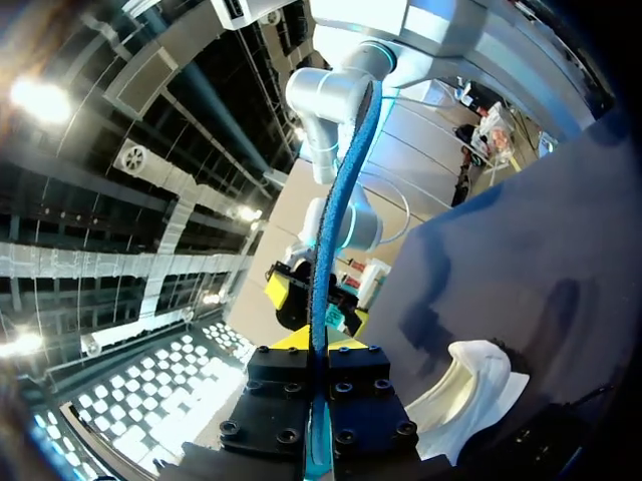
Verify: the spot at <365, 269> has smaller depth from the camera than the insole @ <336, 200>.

No.

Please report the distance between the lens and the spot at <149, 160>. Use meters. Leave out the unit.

3.08

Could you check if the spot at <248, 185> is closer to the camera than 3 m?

No.

